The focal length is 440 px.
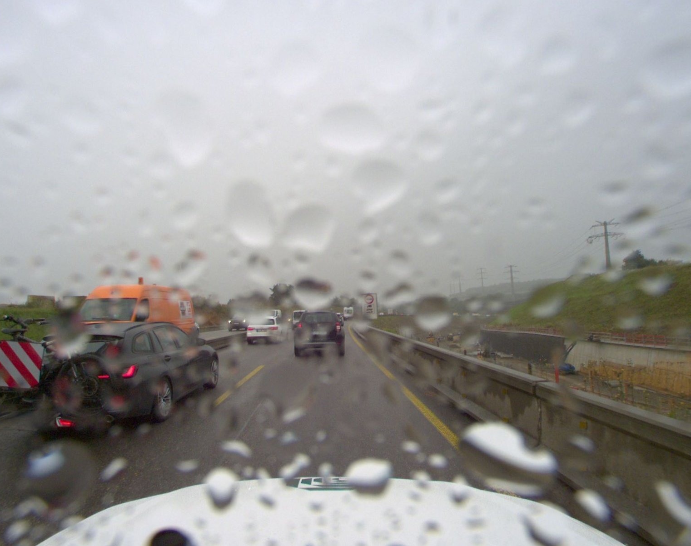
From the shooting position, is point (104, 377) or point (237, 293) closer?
point (104, 377)

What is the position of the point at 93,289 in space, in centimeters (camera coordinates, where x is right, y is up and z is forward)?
(-286, -18, 478)

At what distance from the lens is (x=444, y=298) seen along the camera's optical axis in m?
33.9

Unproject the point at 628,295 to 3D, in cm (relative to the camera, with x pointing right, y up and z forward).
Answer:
(4930, -417, 8113)

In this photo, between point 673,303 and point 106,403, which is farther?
point 673,303

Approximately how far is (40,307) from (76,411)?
46.1 inches

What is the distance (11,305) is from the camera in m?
4.48

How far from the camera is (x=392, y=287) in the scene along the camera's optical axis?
34.5 metres

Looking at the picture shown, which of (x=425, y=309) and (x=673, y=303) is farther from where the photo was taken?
(x=673, y=303)

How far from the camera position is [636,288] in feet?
267

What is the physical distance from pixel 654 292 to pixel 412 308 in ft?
193

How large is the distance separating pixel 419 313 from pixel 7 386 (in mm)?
31222

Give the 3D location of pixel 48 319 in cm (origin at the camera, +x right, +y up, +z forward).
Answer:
(-323, -50, 453)

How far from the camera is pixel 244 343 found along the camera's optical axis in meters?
21.6

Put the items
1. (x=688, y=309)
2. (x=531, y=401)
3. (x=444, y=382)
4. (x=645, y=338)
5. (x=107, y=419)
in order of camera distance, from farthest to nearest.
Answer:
1. (x=688, y=309)
2. (x=645, y=338)
3. (x=444, y=382)
4. (x=107, y=419)
5. (x=531, y=401)

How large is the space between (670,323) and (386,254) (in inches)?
1816

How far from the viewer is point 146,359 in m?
5.66

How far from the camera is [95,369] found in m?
4.52

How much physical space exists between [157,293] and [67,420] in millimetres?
10705

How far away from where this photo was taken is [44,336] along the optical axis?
450cm

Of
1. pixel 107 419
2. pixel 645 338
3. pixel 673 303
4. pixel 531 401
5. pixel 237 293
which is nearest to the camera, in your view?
pixel 531 401

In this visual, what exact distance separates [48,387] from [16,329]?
2.32ft

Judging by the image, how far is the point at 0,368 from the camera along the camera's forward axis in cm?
425
